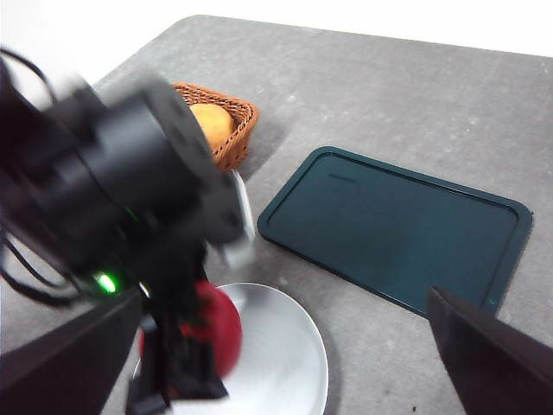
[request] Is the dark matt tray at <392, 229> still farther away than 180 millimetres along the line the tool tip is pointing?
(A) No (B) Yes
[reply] (B)
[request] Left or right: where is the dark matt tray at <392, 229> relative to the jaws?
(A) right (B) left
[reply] (A)
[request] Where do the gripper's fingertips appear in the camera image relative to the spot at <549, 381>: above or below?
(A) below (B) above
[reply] (B)
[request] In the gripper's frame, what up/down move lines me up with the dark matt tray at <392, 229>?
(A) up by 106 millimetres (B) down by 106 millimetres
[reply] (B)
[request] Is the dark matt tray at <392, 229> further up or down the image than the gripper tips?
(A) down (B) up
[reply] (B)
